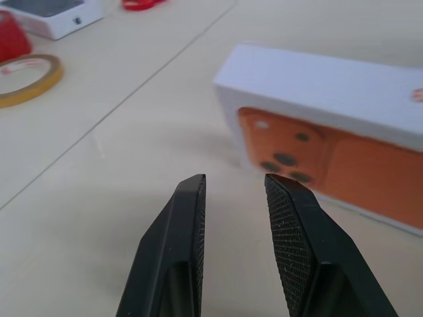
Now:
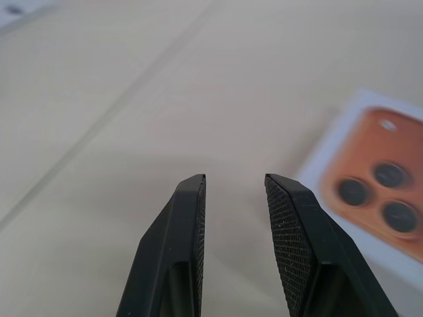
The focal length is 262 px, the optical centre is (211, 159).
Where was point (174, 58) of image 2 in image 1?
[194, 40]
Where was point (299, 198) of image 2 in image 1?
on the gripper
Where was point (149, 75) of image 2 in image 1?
[176, 50]
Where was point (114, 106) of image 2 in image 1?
[152, 69]
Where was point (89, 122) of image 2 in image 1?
[135, 79]
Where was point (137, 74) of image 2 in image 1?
[167, 51]
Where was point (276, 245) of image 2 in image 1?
on the gripper
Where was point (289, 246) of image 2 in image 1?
on the gripper
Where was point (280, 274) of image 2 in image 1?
on the gripper
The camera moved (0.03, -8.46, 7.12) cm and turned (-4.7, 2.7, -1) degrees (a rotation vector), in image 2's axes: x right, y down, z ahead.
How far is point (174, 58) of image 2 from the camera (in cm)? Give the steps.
In image 1: (194, 40)
Lens distortion: small
With the camera's turn undone = (194, 40) rotated by (4.7, -2.7, 1) degrees = (183, 12)
Disparity in y = 12 - 58 = -46 px
Pixels from centre = 12 - 159 = -147 px
Depth = (focal length · move down - pixels from centre · move ahead) / disparity = (262 · (-8.46) - (-147) · 7.12) / (-46) = (-2216.52 - (-1046.64)) / (-46) = -1169.88 / (-46) = 25.4 cm
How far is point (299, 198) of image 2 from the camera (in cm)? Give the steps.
In image 1: it moves with the camera, so can't triangulate
Estimated depth ≈ 7.3 cm
